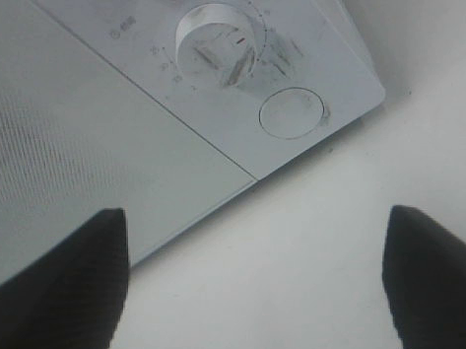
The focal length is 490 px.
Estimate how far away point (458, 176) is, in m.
0.233
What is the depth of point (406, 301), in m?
0.106
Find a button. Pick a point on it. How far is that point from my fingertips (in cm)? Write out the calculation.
Where the fingertips would meet: at (254, 242), depth ≈ 12.0 cm
Button: at (293, 111), depth ≈ 26.5 cm
Ahead = object depth − fingertip depth = 26.5 − 12.0 = 14.5 cm
Right of the fingertips ≈ 2.1 cm
Down from the fingertips ≈ -3.3 cm
Distance = √(ahead² + right² + down²) = √(14.5² + 2.1² + (-3.3)²) = 15.0 cm
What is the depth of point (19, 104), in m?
0.246
